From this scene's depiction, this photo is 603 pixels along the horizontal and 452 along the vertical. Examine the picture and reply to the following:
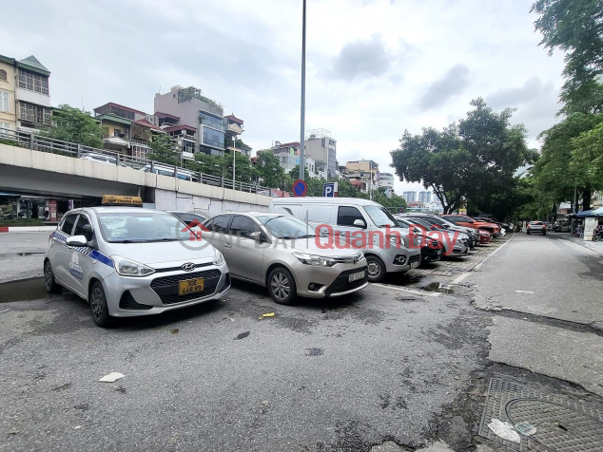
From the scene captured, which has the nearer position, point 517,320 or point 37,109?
point 517,320

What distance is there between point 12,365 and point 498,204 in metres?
45.5

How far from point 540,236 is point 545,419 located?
30.0 m

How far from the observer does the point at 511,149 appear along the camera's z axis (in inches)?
958

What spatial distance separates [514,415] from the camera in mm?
2445

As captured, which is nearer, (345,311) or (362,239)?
(345,311)

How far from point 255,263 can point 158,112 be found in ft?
180

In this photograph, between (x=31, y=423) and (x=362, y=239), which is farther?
(x=362, y=239)

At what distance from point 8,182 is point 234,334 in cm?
2201

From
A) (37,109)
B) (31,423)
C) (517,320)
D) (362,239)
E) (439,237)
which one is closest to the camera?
(31,423)

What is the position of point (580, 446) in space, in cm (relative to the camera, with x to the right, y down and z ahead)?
(188, 149, 209)

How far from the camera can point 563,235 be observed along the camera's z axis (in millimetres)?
28154

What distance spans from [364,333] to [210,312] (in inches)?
90.7

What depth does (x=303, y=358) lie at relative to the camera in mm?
3444

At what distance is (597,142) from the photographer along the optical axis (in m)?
10.1

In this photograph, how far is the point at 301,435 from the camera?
224 cm

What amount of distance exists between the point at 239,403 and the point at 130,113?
5143 centimetres

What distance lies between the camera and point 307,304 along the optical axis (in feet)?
17.9

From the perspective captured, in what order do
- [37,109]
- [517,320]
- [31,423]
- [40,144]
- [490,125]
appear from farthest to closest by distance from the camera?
[37,109] → [490,125] → [40,144] → [517,320] → [31,423]

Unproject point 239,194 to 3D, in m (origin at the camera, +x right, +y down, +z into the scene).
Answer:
(-5.84, -3.01, 31.72)

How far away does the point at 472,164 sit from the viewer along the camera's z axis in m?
25.2

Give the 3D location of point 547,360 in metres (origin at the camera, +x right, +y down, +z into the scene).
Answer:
(2.63, 1.44, 3.36)

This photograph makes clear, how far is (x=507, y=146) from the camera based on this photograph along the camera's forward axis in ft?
79.4
